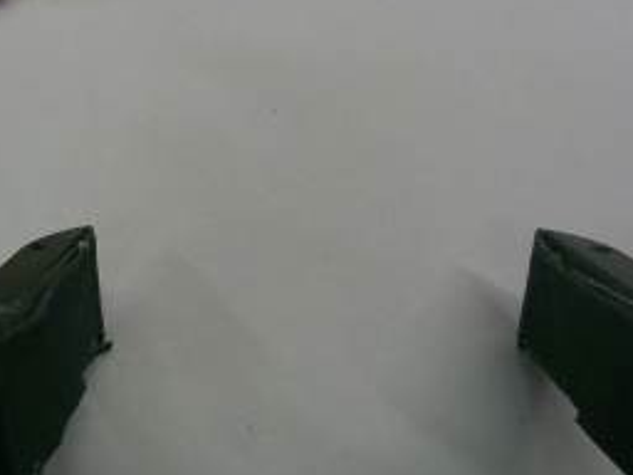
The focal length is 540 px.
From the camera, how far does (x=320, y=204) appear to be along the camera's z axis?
12.2 centimetres

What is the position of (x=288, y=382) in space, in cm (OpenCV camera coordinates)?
(-0.6, 2.8, 10.3)

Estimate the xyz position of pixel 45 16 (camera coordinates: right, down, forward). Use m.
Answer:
(-0.074, -0.061, 0.139)

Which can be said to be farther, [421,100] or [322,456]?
[421,100]

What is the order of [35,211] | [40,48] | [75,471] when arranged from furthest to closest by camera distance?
[40,48], [35,211], [75,471]

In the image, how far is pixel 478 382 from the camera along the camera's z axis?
0.353 ft

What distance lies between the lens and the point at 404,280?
11.5 cm

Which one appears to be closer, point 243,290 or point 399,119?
point 243,290

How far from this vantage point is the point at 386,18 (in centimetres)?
15.1

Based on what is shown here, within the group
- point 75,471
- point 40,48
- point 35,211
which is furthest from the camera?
point 40,48

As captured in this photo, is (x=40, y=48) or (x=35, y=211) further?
(x=40, y=48)

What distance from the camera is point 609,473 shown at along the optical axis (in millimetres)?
95

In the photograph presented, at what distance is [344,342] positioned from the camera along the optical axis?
10.8 cm

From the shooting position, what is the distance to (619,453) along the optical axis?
75 mm

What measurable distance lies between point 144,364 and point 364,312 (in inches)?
1.76

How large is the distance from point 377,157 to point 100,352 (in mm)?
75

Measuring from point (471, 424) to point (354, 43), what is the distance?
0.098m

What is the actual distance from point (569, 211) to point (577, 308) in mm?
52

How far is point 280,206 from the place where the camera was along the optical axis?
0.120m

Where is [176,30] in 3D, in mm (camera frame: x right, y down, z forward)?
(-38, -56, 141)

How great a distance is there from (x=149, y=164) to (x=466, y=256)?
0.242 feet

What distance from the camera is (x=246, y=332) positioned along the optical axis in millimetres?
106
